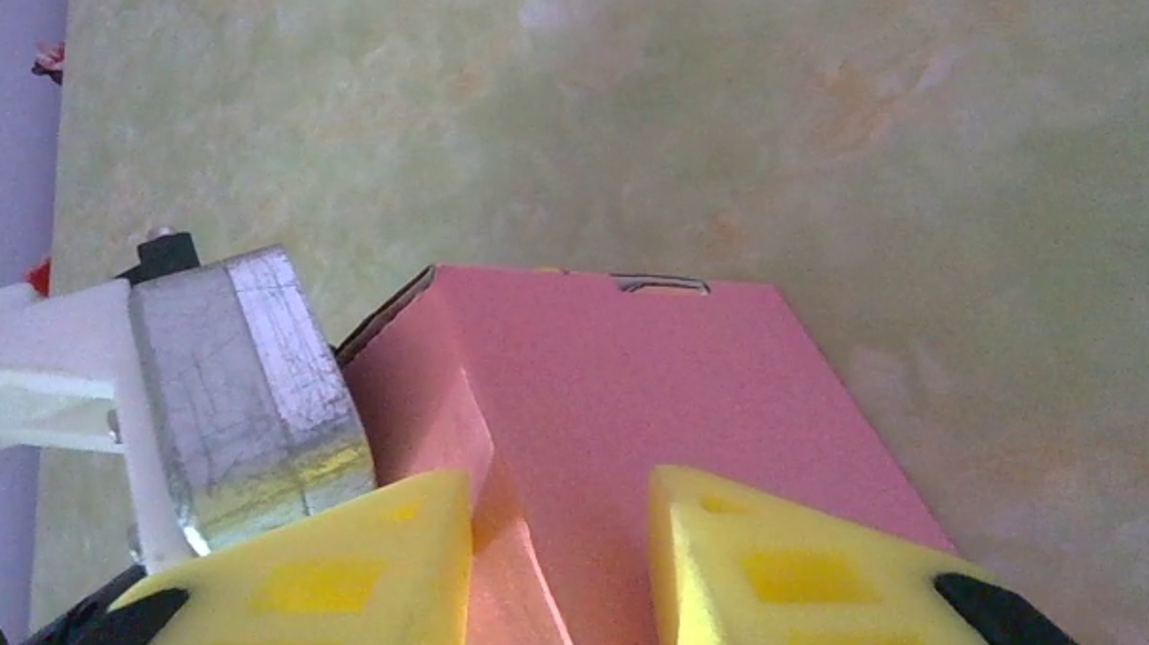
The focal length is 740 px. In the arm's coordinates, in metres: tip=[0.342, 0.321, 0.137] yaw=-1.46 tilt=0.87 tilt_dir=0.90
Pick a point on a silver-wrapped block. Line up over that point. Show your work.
Silver-wrapped block: at (247, 395)
Spot straight below the gripper: (582, 498)
Error right in the picture: about -0.032 m
Error up in the picture: about 0.015 m
Picture right, in the arm's axes = (cos(yaw), sin(yaw)) = (cos(-1.46), sin(-1.46)) = (0.111, -0.994)
Picture up, in the arm's axes = (-sin(yaw), cos(yaw)) = (0.994, 0.111)
Move = error right * picture right + error up * picture up = -0.032 * (0.111, -0.994) + 0.015 * (0.994, 0.111) = (0.011, 0.033) m
Goal = tip + move = (0.342, 0.321) + (0.011, 0.033) = (0.353, 0.354) m
Distance to move = sqrt(0.011^2 + 0.033^2) = 0.035 m
Lined up to begin with (within 0.02 m)? 0.035 >= 0.02, so no
